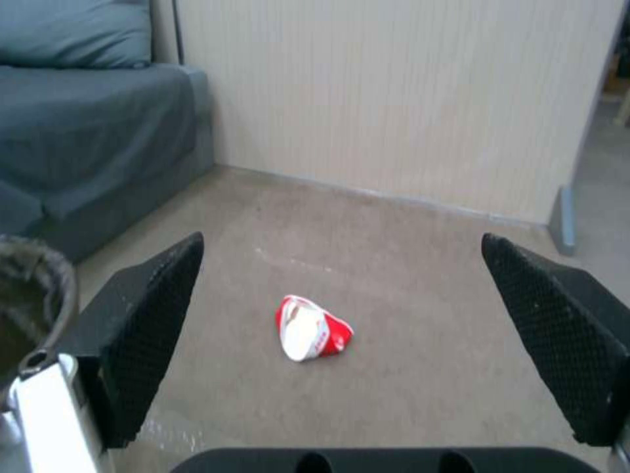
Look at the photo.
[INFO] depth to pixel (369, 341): 66.9 cm.
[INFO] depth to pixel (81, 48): 101.6 cm.
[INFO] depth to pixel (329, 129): 115.9 cm.
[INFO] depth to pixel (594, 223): 107.9 cm.
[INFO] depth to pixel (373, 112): 108.8 cm.
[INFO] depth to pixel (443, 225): 104.4 cm.
